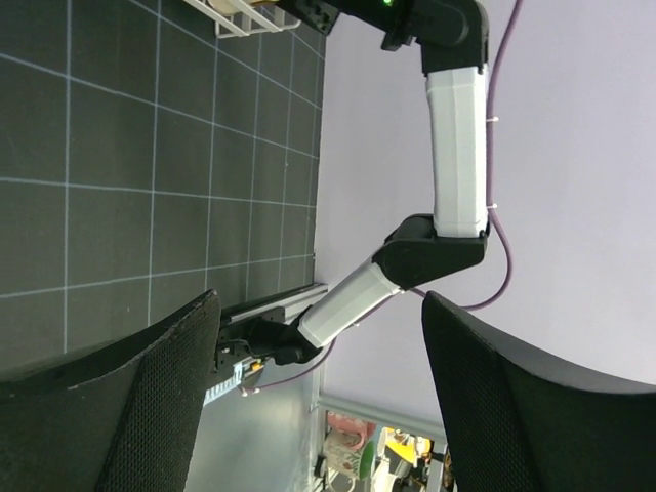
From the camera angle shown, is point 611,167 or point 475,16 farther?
point 611,167

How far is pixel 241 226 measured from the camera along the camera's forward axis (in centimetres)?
68.2

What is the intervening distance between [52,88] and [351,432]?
3.220 feet

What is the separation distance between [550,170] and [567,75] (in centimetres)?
17.7

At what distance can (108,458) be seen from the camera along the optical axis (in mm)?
70

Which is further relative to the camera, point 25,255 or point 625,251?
point 625,251

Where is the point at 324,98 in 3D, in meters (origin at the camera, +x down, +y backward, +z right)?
(-0.340, -0.915, -0.011)

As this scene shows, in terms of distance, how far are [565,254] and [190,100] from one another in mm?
717

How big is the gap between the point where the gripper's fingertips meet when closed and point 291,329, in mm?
516

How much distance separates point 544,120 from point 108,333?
816mm

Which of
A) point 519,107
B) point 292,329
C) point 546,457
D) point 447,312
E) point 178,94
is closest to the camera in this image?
point 546,457

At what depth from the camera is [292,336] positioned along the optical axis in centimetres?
64.7

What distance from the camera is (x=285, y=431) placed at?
0.88m

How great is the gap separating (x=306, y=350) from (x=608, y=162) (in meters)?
0.64

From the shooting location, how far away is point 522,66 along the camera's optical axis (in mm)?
777

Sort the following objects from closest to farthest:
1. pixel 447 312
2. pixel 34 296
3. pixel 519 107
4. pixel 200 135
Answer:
pixel 447 312, pixel 34 296, pixel 200 135, pixel 519 107

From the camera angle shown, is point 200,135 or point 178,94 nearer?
point 178,94

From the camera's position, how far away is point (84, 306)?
17.46 inches

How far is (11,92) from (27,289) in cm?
18.4

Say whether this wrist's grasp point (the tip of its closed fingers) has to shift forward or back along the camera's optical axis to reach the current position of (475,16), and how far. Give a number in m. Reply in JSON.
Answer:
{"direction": "forward", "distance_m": 0.211}

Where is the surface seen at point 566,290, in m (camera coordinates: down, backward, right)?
(0.082, -0.774, 0.460)

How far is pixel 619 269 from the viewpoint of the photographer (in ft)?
2.41

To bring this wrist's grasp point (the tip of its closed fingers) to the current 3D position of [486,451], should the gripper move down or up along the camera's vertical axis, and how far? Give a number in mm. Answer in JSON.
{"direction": "down", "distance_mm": 27}

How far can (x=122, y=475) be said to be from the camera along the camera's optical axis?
0.07 m

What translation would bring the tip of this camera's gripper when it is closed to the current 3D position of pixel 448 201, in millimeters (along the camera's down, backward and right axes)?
(-70, -297, 136)

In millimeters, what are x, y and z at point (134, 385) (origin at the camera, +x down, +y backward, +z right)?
(27, -78, -38)

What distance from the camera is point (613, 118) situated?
0.72 meters
